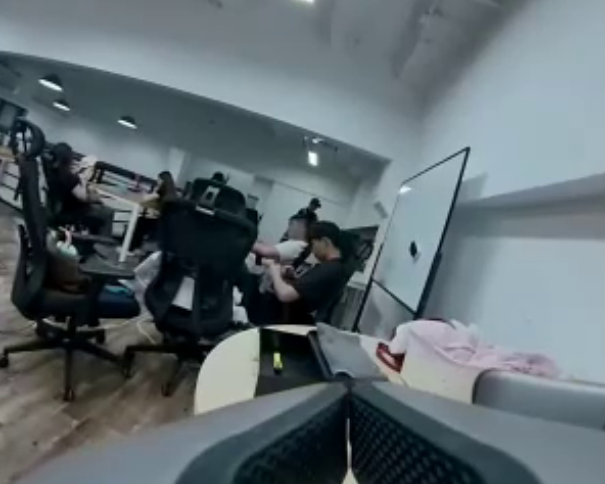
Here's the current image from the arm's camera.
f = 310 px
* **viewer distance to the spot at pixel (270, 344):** 29 in
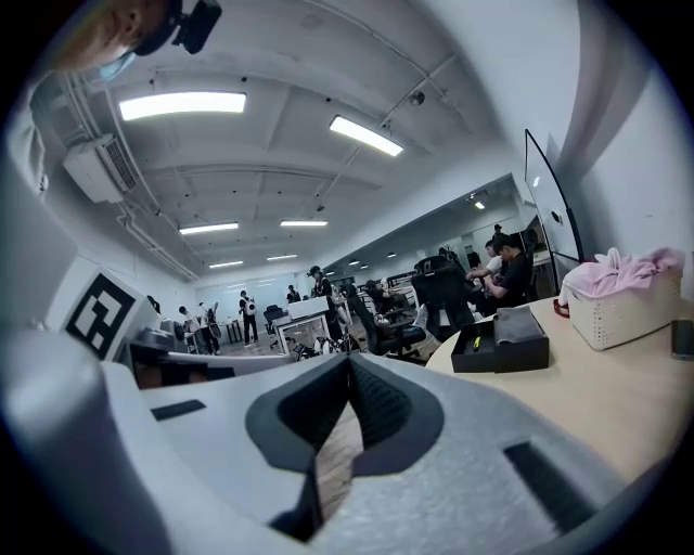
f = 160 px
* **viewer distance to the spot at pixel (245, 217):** 158 in
